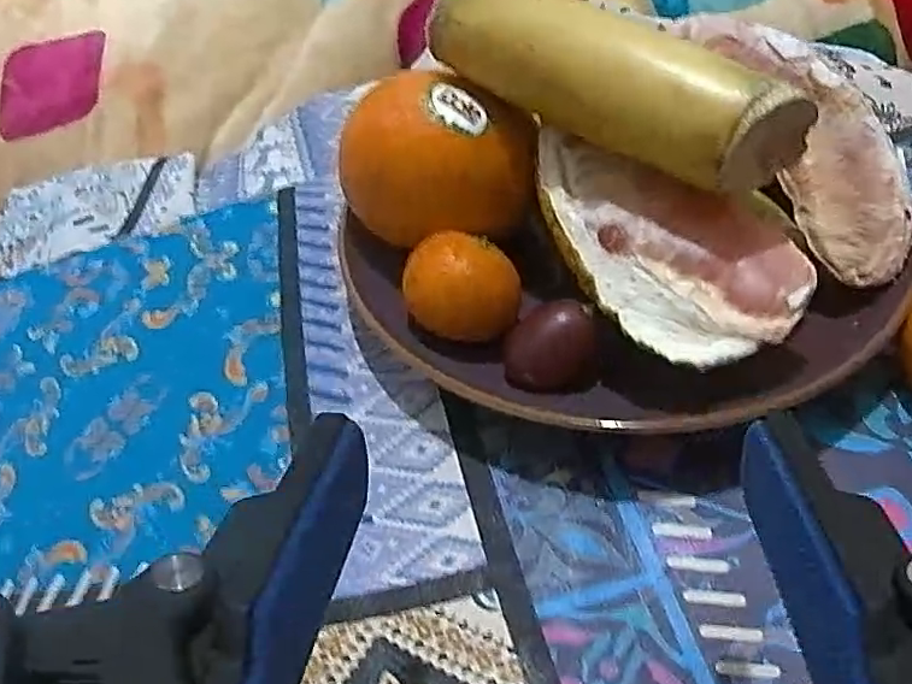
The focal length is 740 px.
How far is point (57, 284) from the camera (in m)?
0.239
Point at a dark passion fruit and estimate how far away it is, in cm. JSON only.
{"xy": [551, 345], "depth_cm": 18.5}
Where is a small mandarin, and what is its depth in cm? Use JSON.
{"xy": [463, 284], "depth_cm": 19.5}
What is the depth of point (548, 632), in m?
0.155
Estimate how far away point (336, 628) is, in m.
0.155
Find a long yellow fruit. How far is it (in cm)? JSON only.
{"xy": [617, 83], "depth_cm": 18.5}
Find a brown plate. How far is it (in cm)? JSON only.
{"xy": [858, 360], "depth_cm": 18.2}
